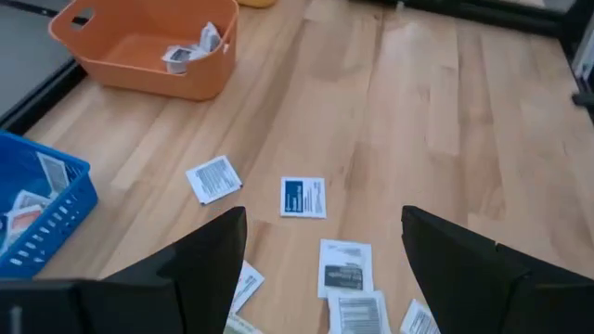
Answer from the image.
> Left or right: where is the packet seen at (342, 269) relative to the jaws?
right
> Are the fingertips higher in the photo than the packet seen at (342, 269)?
yes
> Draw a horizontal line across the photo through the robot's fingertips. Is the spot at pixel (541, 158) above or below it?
above
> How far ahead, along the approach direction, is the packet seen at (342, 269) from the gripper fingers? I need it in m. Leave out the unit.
0.145
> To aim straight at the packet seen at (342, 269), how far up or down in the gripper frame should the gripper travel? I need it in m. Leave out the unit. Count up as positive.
-0.135
